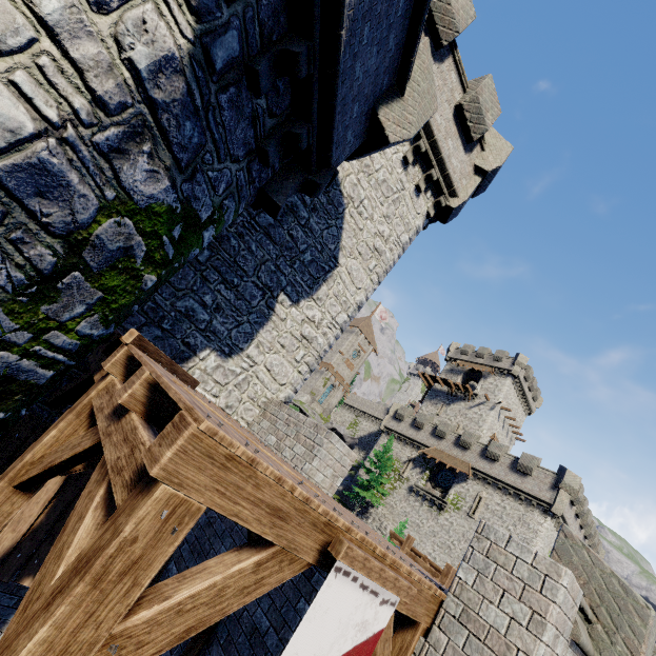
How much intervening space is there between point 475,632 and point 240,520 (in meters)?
3.32

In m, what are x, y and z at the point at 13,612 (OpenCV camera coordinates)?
(-5.48, 4.95, 5.83)

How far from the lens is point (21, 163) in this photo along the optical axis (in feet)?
8.76

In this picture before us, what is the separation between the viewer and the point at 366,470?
37.0m

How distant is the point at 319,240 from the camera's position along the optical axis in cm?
903

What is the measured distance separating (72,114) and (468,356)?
5438 cm

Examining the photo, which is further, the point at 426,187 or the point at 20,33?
the point at 426,187

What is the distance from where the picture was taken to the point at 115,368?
398 cm

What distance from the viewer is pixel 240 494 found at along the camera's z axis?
86.3 inches

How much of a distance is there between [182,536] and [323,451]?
481 cm

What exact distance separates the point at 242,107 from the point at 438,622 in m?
6.62

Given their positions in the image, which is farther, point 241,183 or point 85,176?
point 241,183

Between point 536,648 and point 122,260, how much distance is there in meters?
6.09

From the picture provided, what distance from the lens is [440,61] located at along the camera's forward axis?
1057 cm

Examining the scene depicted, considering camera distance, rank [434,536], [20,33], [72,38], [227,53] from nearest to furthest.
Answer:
[20,33] → [72,38] → [227,53] → [434,536]

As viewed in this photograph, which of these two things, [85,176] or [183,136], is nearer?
[85,176]

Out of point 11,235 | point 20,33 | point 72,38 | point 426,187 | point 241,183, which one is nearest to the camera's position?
point 20,33

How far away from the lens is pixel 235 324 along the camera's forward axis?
7.85 metres

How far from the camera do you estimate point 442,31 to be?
9978 millimetres

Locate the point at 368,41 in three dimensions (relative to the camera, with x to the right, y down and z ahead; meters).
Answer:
(0.58, -4.12, 4.86)

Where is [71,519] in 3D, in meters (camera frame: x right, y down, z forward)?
(-1.83, 1.37, 2.39)

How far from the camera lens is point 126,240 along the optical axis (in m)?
3.94

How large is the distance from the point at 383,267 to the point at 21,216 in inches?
354
